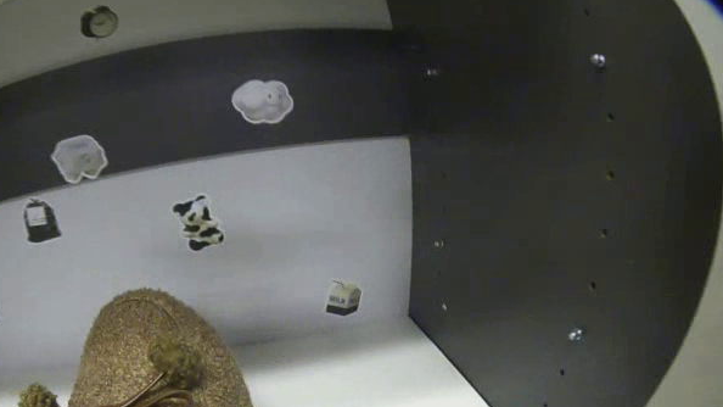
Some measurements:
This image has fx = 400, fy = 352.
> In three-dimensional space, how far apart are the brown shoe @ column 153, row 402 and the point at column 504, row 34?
The segment joining the brown shoe @ column 153, row 402 and the point at column 504, row 34 has a length of 0.288 meters.
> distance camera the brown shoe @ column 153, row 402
Looking through the camera, the brown shoe @ column 153, row 402 is about 0.109 meters away.
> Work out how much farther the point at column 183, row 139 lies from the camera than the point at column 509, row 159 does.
The distance from the camera to the point at column 183, row 139 minus the distance to the point at column 509, row 159 comes out to 0.062 meters.
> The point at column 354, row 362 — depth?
The image puts the point at column 354, row 362 at a depth of 0.342 meters.
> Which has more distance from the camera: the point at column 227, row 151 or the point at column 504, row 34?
In this photo, of the point at column 504, row 34 and the point at column 227, row 151, the more distant one is the point at column 227, row 151.
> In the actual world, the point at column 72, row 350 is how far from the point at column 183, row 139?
The estimated distance from the point at column 183, row 139 to the point at column 72, row 350 is 0.283 meters.
